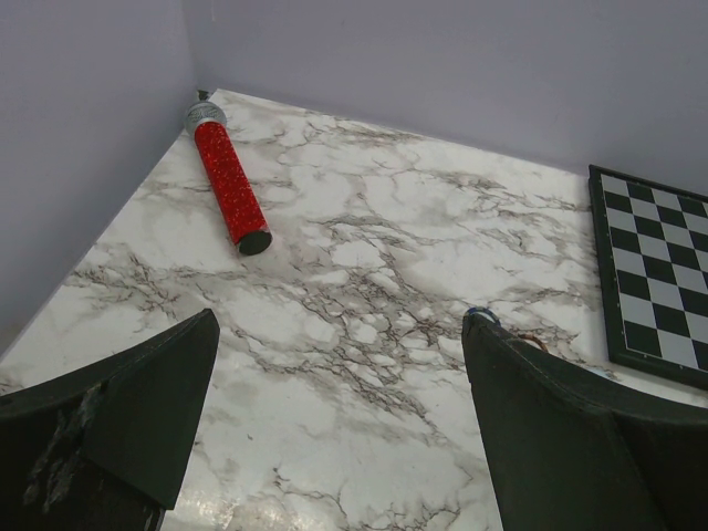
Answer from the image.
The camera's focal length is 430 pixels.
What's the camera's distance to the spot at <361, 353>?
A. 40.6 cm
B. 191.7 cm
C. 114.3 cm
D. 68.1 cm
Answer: A.
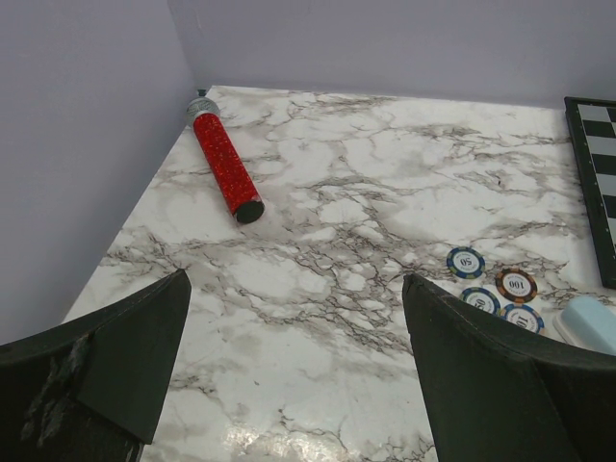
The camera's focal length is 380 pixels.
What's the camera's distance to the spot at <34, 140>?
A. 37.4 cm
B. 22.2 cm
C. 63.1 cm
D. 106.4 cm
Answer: A.
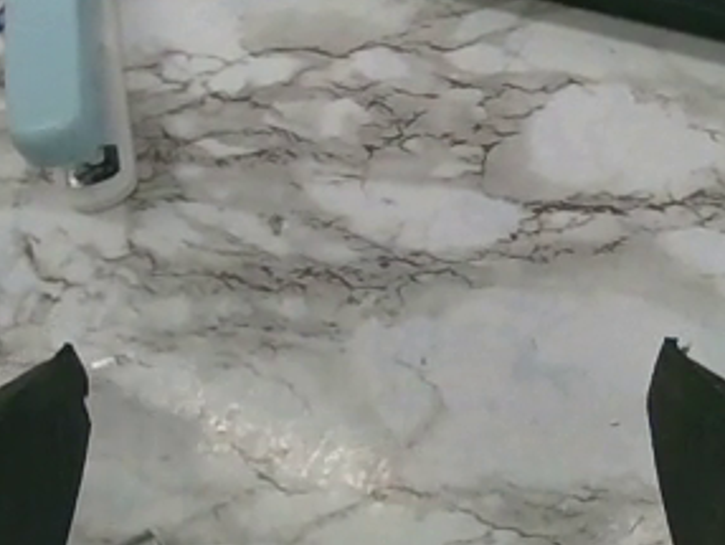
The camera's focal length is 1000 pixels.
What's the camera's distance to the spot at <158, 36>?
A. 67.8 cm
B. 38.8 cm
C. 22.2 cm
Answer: B.
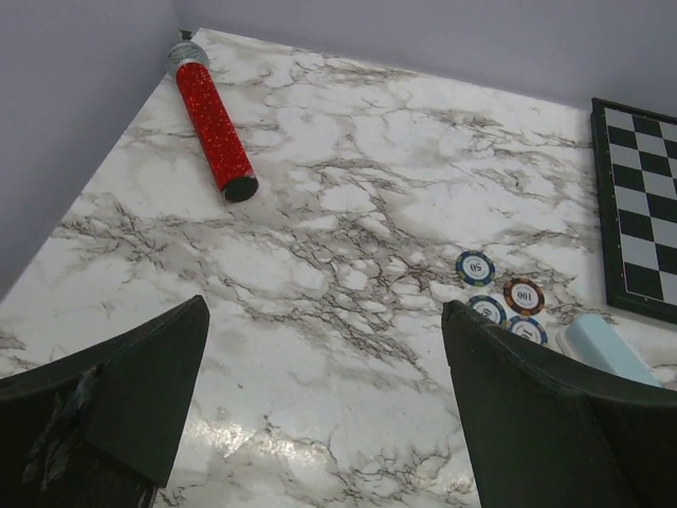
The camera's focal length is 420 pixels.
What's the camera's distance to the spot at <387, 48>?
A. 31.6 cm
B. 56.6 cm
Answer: B.
